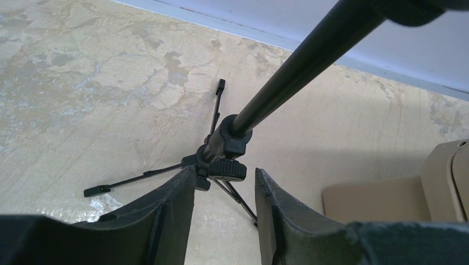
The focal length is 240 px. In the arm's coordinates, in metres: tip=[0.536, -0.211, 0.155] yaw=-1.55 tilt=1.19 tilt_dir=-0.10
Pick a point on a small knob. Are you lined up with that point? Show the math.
Small knob: pixel (227, 169)
Going straight down, the gripper lands at: (225, 173)
Gap right in the image ≈ -0.002 m
Gap up in the image ≈ 0.001 m
Image right, in the arm's axes = (cos(yaw), sin(yaw)) = (cos(-1.55), sin(-1.55)) = (0.021, -1.000)
Image up, in the arm's axes = (-sin(yaw), cos(yaw)) = (1.000, 0.021)
Move = gap right × image right + gap up × image up = -0.002 × (0.021, -1.000) + 0.001 × (1.000, 0.021) = (0.001, 0.002) m
Target = tip + move = (0.536, -0.211) + (0.001, 0.002) = (0.537, -0.209) m
Distance to move = √(0.001² + 0.002²) = 0.002 m
Lined up (within 0.02 m)? 0.002 < 0.02, so yes
